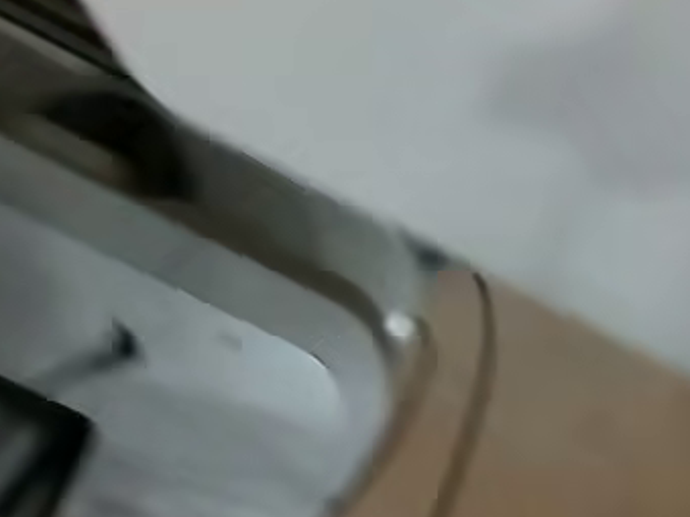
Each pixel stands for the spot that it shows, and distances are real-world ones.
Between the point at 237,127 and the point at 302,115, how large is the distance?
2.2cm

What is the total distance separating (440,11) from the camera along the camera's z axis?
374mm

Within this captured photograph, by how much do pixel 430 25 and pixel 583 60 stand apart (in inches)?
1.84

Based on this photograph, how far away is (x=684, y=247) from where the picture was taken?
1.280ft

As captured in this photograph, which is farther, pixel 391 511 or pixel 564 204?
pixel 391 511

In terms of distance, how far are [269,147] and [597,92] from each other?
103mm

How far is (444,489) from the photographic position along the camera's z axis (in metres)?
1.29

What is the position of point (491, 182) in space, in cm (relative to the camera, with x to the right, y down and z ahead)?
(4.6, -2.4, 39.1)

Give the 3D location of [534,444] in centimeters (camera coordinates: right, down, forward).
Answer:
(19.5, 19.2, 126.3)

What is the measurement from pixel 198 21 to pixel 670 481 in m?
0.99

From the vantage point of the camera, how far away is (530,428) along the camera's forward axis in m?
1.26

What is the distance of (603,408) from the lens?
4.068 ft

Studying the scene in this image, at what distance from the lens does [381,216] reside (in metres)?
0.40

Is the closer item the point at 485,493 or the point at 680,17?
the point at 680,17

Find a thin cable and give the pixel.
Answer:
(440,511)

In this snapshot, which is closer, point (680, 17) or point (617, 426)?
point (680, 17)

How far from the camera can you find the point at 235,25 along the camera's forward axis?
0.39 meters

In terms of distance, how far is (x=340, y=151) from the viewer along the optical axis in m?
0.39
